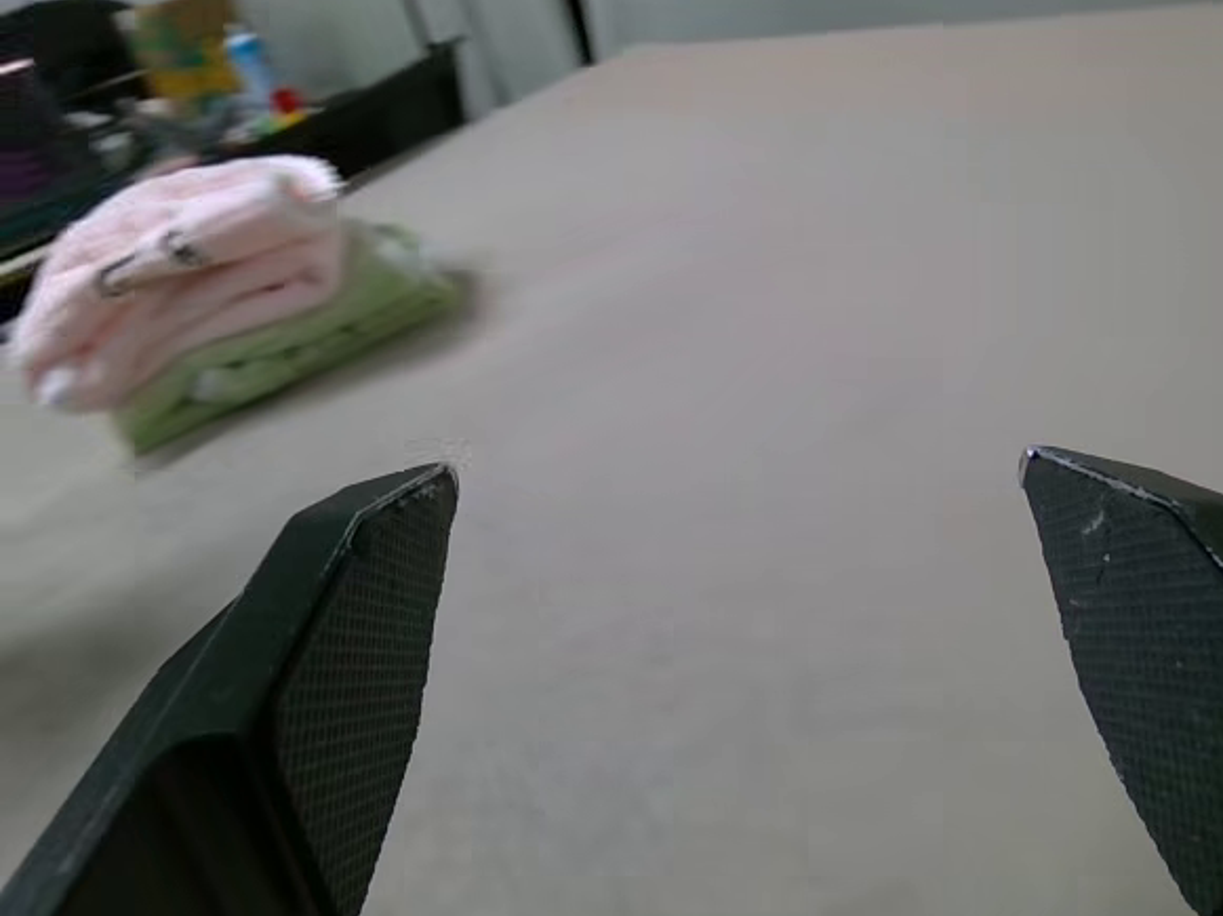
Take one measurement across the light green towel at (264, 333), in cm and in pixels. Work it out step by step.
Real size ≈ 15.6 cm
Opposite edges: (128, 400), (421, 256)
Size in pixels = √((421 - 128)² + (400 - 256)²) = 326 px
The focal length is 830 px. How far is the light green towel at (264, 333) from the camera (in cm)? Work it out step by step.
Distance from the camera = focal length · real size / size in pixels = 830 · 15.6 / 326 = 39.7 cm
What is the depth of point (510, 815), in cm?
18.0
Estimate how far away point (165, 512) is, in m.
0.351
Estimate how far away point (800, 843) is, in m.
0.157
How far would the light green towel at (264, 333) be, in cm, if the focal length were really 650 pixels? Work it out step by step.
Distance from the camera = focal length · real size / size in pixels = 650 · 15.6 / 326 = 31.1 cm
